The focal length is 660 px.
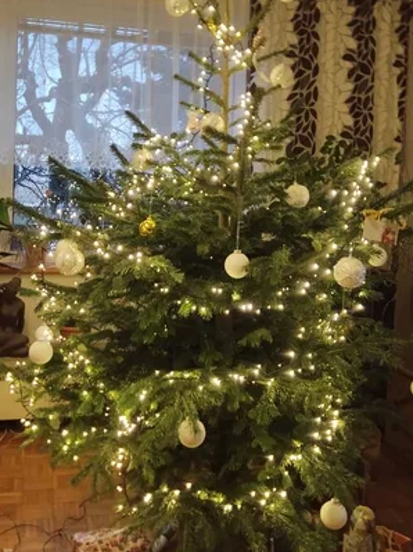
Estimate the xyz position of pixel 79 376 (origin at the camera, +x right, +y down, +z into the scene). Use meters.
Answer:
(-0.37, 0.29, 1.93)

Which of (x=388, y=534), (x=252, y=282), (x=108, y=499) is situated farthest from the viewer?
(x=108, y=499)

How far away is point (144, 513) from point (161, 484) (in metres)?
0.09

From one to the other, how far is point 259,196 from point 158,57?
178cm

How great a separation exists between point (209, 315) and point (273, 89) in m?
0.65

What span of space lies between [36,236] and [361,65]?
2.35m

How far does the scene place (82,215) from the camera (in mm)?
2025

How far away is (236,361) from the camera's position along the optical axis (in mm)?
1827

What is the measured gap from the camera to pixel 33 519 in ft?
8.11

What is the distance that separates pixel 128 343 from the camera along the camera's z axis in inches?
77.6

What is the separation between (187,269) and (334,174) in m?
0.53

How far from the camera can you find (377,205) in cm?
206

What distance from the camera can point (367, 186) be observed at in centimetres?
200

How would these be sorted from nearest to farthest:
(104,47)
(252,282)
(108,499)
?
(252,282)
(108,499)
(104,47)

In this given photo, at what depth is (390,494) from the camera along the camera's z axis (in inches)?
109

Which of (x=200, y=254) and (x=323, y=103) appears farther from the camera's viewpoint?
(x=323, y=103)

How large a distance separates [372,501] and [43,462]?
138cm

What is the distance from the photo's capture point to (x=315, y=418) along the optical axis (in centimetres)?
183

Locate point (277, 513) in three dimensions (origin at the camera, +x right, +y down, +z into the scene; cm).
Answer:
(18, 60, 174)

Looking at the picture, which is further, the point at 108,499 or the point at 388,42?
the point at 388,42

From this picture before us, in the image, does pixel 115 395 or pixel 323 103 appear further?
pixel 323 103

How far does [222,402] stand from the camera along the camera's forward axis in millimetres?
1756

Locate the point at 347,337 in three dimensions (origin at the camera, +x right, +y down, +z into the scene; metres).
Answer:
(0.44, 0.19, 2.10)
